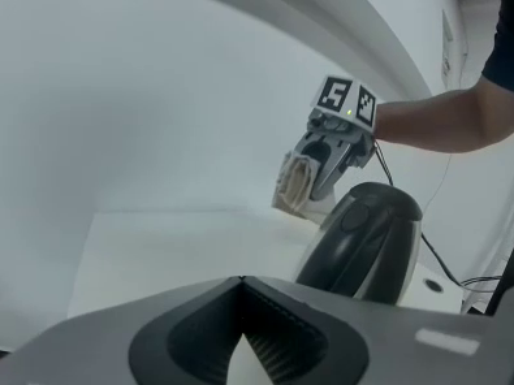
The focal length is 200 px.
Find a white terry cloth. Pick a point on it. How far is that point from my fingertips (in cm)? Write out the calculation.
Where the fingertips would meet: at (258, 275), depth ≈ 11.0 cm
White terry cloth: at (297, 174), depth ≈ 26.9 cm
Forward = object depth - fingertip depth = 26.9 - 11.0 = 15.9 cm
Right of the fingertips ≈ 6.6 cm
Down from the fingertips ≈ -6.9 cm
Distance = √(forward² + right² + down²) = √(15.9² + 6.6² + (-6.9)²) = 18.5 cm
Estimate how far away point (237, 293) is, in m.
0.097
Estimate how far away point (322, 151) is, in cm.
30.5
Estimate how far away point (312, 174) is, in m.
0.260
